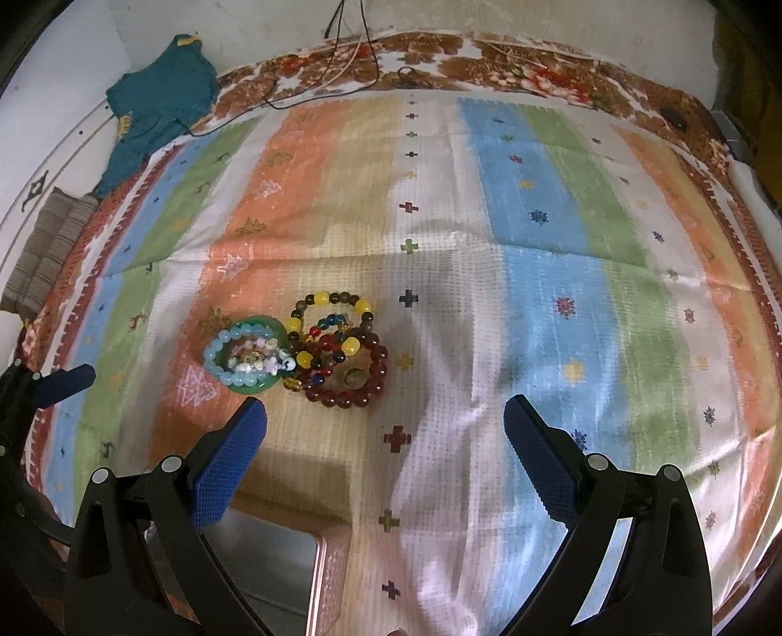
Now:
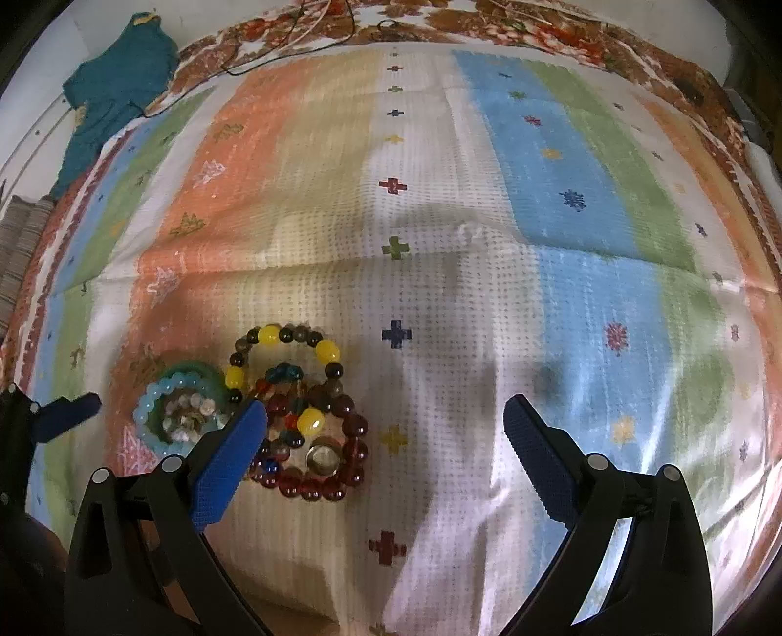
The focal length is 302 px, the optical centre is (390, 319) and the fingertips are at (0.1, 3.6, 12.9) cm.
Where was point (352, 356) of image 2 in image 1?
[379, 310]
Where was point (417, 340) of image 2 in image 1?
[421, 301]
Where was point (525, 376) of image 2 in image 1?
[494, 327]
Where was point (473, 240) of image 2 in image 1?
[460, 242]
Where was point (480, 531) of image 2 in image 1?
[465, 433]
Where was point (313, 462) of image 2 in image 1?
[347, 380]
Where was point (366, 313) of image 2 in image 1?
[389, 285]
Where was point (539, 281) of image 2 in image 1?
[503, 266]
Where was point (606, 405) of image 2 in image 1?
[557, 350]
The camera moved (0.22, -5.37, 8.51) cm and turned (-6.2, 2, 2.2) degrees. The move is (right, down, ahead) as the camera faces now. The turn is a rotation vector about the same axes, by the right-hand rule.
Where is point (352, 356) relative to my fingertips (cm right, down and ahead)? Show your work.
Match in image 1: (379, 310)
Lens distortion: small
Without the rotation = (379, 310) rotated by (6.2, -2, -2.2) degrees = (367, 278)
Parallax in y = 278 − 356 = -78 px
Pixels from centre = 278 − 319 = -41 px
Depth = (focal length × move down − pixels from centre × move ahead) / parallax = (302 × (-5.37) − (-41) × 8.51) / (-78) = (-1621.74 − (-348.91)) / (-78) = -1272.83 / (-78) = 16.3 cm
Right of the camera = (x − centre x) × depth / focal length = (352 − 390) × 16.3 / 302 = -2.1 cm
Down from the camera = (y − centre y) × depth / focal length = (356 − 319) × 16.3 / 302 = 2.0 cm
From the fingertips = (right, down, depth) − fingertips = (-2.1, 2.0, 16.3) − (0.1, 3.6, 12.9) = (-2.2, -1.6, 3.4) cm
Is that point where the fingertips would close? no
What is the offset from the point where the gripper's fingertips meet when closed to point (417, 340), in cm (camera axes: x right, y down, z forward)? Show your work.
Match in image 1: (421, 301)
Lens distortion: small
Without the rotation = (421, 301) rotated by (6.2, -2, -2.2) degrees = (409, 267)
Parallax in y = 267 − 340 = -73 px
Pixels from centre = 267 − 319 = -52 px
Depth = (focal length × move down − pixels from centre × move ahead) / parallax = (302 × (-5.37) − (-52) × 8.51) / (-73) = (-1621.74 − (-442.52)) / (-73) = -1179.22 / (-73) = 16.2 cm
Right of the camera = (x − centre x) × depth / focal length = (417 − 390) × 16.2 / 302 = 1.4 cm
Down from the camera = (y − centre y) × depth / focal length = (340 − 319) × 16.2 / 302 = 1.1 cm
From the fingertips = (right, down, depth) − fingertips = (1.4, 1.1, 16.2) − (0.1, 3.6, 12.9) = (1.3, -2.5, 3.3) cm
Is that point where the fingertips would close? no
